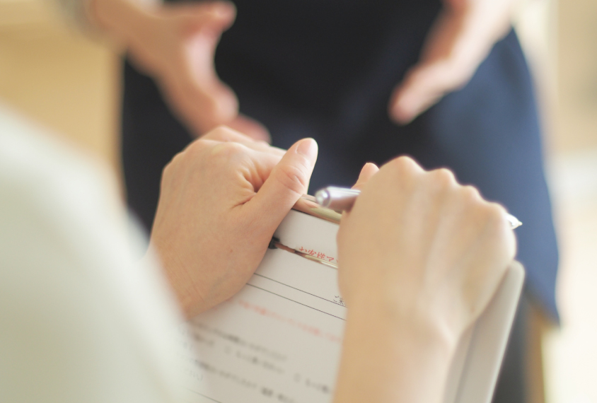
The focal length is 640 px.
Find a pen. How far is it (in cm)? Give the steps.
Position in the image: (350, 196)
Edge pixels: (315, 194), (521, 223)
Apparent size = sqrt((521 - 315)**2 + (223 - 194)**2) = 208 px
Real size ~ 11.8 cm
Depth = focal length * real size / apparent size = 640 * 11.8 / 208 = 36.3 cm
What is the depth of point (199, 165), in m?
0.44
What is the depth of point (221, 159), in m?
0.43
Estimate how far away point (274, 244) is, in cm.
41.2
